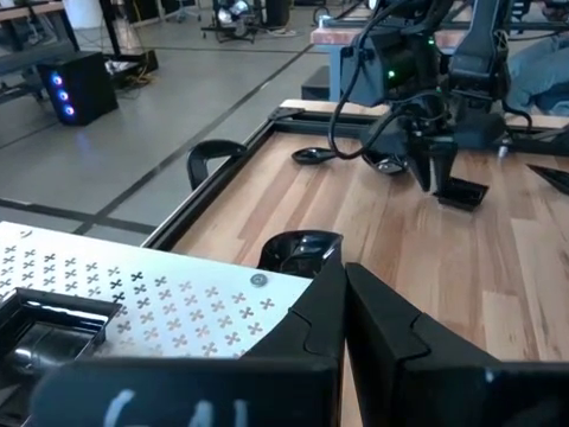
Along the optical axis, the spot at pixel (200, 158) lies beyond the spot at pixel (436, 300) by 26.3 centimeters.
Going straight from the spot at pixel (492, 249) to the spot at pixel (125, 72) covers 456.8 centimeters.
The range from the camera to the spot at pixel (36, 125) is 348.1 centimeters.
